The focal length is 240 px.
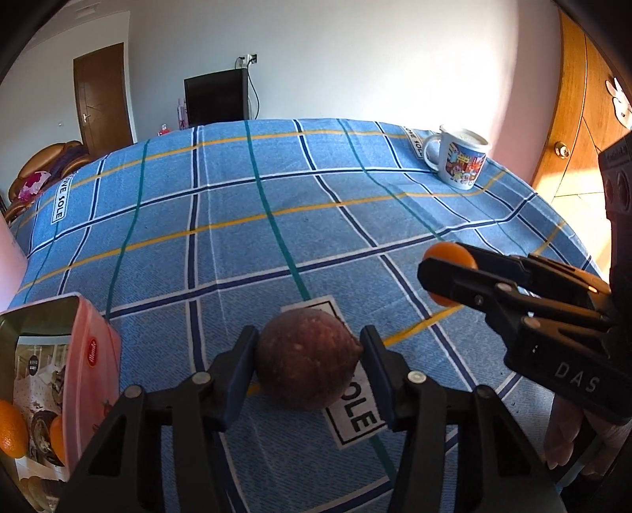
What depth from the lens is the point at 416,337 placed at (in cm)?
14.7

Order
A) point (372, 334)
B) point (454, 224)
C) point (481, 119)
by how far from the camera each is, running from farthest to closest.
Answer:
point (481, 119) > point (454, 224) > point (372, 334)

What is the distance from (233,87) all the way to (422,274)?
5.322 feet

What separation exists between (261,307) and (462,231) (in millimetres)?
236

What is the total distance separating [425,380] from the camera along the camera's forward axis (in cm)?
7.2

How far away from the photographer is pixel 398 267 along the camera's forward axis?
0.630 ft

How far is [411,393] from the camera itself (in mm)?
69

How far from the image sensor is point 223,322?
145 millimetres

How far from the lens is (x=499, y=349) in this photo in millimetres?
136

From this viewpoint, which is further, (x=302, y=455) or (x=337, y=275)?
(x=337, y=275)

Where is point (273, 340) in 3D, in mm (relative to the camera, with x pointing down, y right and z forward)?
(29, -15, 96)

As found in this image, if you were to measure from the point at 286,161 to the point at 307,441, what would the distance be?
0.308 meters

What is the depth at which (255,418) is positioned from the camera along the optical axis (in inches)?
4.15

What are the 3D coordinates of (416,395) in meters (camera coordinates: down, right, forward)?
(0.042, 0.036, 0.067)

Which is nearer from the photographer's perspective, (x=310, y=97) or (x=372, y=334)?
(x=372, y=334)

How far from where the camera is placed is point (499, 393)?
0.369 ft

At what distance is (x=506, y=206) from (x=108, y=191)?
0.611m

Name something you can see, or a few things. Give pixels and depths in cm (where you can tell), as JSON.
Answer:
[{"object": "tablecloth", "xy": [276, 220], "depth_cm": 22.8}, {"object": "orange", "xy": [450, 257]}, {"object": "wooden door", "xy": [584, 118]}, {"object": "pink tin box", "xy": [92, 367]}, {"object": "dark purple-brown round fruit", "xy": [307, 369], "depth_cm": 8.9}]
